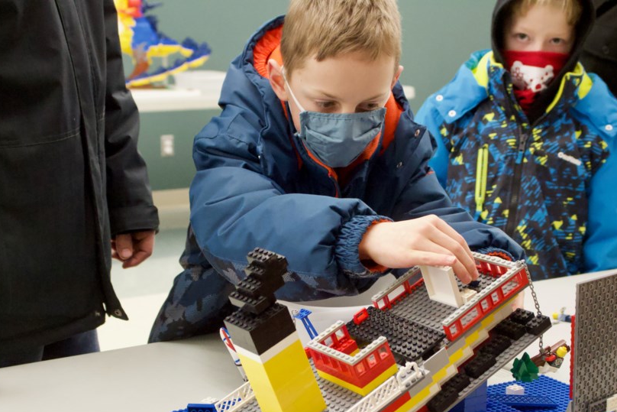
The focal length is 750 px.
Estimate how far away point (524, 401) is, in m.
1.002
